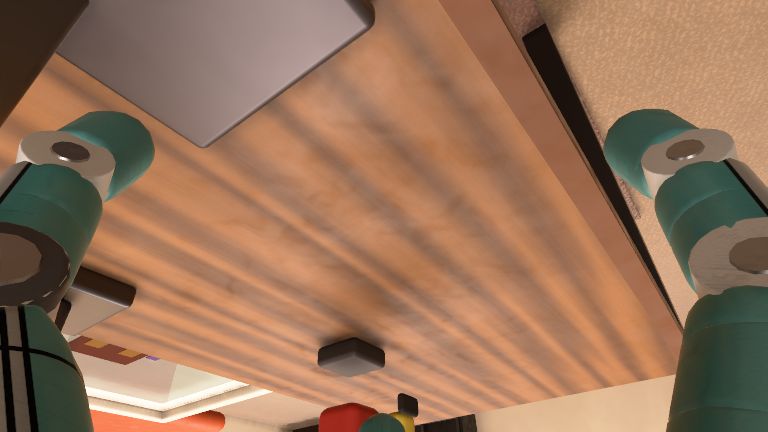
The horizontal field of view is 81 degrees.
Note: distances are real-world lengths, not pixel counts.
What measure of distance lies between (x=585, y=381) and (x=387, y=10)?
0.604m

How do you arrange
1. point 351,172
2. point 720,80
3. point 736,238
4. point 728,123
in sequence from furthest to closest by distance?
point 728,123, point 720,80, point 351,172, point 736,238

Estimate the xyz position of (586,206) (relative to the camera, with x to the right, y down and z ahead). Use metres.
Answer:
(0.139, -0.007, 0.311)

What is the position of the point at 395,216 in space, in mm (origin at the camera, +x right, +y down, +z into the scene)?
(8, 0, 315)

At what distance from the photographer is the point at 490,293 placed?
41.1 cm

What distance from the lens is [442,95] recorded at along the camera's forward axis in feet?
0.766

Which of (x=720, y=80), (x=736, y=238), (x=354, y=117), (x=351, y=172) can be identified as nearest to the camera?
(x=736, y=238)

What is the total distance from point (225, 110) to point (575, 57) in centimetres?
112.4

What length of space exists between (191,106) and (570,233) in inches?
10.58

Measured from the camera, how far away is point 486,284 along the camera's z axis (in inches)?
15.63

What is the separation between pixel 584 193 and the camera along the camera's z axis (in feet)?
0.984

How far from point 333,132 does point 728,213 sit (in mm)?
203

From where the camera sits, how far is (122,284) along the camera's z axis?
374 mm

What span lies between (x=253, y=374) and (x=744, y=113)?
4.856ft

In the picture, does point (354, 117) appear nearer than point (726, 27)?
Yes

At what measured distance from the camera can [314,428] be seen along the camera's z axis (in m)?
4.096

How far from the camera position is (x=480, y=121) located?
248mm

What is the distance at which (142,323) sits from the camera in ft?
1.456

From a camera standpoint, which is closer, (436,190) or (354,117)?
(354,117)

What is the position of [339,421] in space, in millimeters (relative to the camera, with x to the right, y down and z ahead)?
(-43, 197, 433)

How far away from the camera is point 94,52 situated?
0.193 m

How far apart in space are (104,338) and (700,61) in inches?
54.79

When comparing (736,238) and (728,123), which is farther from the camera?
(728,123)
